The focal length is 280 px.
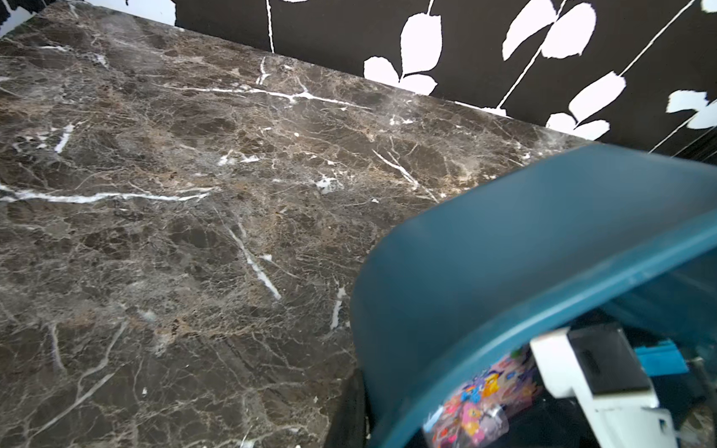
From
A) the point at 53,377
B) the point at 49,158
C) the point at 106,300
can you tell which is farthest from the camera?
the point at 49,158

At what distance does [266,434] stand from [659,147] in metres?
0.899

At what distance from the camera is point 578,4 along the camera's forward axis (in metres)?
0.417

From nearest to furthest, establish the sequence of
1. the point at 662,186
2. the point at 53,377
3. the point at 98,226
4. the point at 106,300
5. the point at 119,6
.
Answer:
the point at 662,186, the point at 53,377, the point at 106,300, the point at 98,226, the point at 119,6

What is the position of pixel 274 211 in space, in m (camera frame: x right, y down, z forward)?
(-0.089, -0.012, 0.306)

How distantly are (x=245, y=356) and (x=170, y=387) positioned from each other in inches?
1.98

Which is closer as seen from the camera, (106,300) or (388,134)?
(106,300)

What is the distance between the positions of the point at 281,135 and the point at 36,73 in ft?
0.879

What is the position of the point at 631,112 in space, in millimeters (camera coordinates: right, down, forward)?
(550, -210, 549)

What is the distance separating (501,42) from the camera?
46.3 cm

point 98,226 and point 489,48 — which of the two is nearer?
point 98,226

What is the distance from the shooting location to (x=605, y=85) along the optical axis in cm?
50.9

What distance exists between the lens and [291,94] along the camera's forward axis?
41.6cm

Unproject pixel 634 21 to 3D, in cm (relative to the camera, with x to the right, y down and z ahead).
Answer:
(43.5, -29.8, 43.1)

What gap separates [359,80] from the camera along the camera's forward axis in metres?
0.475

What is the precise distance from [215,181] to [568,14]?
1.824 feet

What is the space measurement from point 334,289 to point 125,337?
0.529ft

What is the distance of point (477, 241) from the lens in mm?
73

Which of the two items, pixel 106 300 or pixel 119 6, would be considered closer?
pixel 106 300

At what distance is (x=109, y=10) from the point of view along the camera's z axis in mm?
420

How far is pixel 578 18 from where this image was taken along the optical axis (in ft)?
1.414

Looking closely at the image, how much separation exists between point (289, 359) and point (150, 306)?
116 mm

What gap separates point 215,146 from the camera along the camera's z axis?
0.334 m
